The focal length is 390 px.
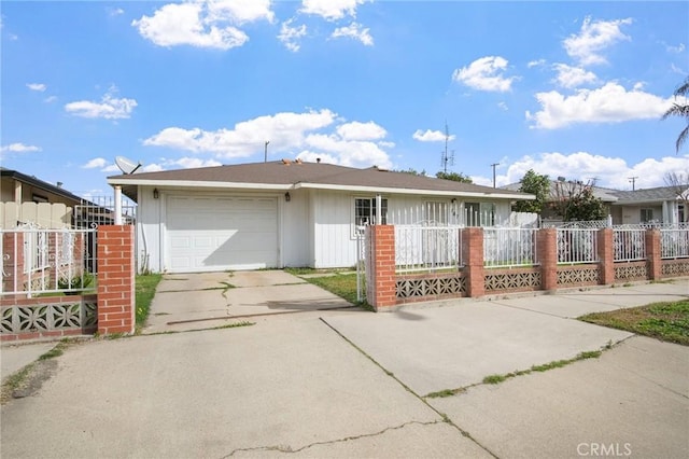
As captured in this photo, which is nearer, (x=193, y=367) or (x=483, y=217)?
(x=193, y=367)

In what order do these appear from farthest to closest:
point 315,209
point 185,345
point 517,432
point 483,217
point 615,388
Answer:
point 483,217 > point 315,209 > point 185,345 > point 615,388 > point 517,432

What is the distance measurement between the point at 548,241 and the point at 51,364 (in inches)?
339

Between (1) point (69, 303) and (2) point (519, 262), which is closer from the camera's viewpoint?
(1) point (69, 303)

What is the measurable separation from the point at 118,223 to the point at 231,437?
372 centimetres

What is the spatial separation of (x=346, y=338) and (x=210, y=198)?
881 centimetres

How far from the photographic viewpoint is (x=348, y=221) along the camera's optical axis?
13258mm

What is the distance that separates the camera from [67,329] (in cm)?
511

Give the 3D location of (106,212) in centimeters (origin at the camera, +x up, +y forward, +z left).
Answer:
(56, 1316, 806)

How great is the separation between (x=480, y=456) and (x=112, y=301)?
4800 mm

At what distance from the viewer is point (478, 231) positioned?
745 cm

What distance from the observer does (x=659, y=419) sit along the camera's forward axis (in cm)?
314

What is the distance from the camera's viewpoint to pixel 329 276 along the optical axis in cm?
1110

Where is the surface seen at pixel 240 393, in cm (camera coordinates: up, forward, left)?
(-147, 349, 93)

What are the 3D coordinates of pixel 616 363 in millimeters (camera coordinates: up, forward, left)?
(-1499, 4352, -3039)

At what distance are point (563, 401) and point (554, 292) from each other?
5.68 metres

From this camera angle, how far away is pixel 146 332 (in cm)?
541

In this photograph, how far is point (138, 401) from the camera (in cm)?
335

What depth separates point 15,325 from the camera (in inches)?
194

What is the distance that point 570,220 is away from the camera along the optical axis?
20734mm

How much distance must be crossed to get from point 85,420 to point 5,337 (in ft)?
9.51

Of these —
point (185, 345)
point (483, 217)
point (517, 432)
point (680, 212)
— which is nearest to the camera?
point (517, 432)
